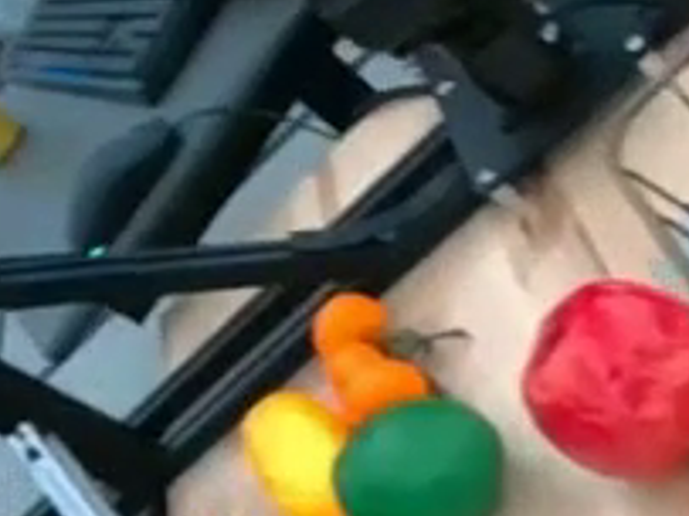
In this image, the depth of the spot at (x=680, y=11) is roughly 59.8 cm.
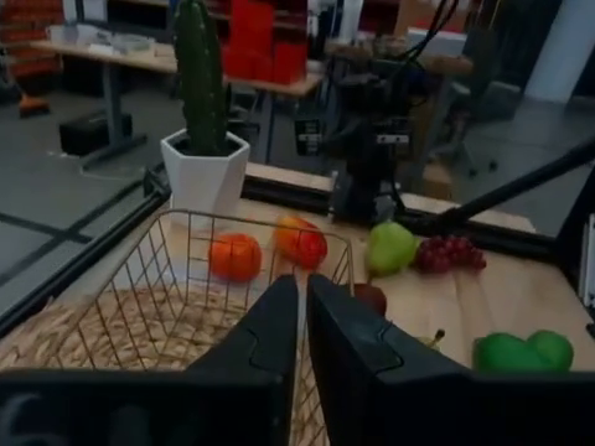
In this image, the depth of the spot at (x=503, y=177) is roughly 370.1 cm.
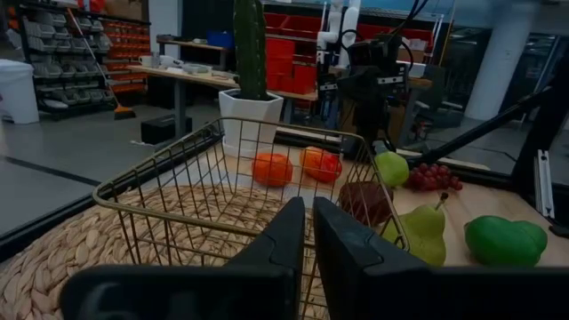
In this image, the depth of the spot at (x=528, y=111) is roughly 64.1 cm.
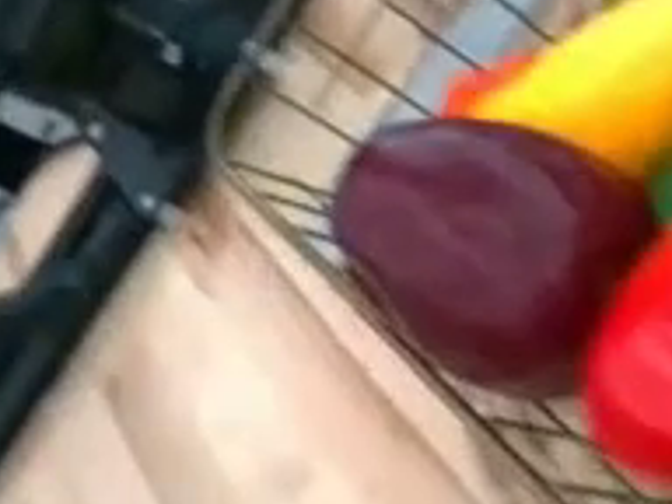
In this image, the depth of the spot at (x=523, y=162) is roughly 28.3 cm.
